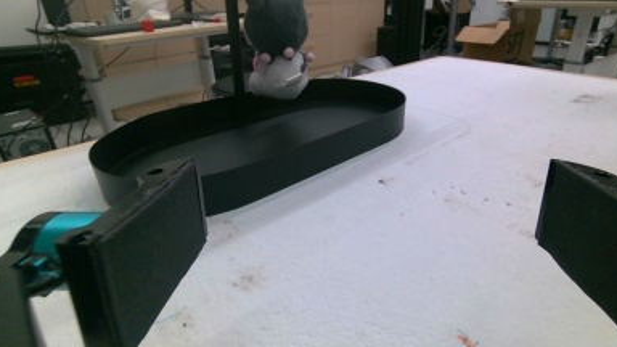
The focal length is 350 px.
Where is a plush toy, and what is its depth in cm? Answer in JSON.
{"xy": [275, 20], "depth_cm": 31.3}
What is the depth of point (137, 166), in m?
0.297
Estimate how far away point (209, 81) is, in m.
1.905
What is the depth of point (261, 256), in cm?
19.6
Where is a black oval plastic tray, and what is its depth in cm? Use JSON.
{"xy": [261, 142], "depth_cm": 33.9}
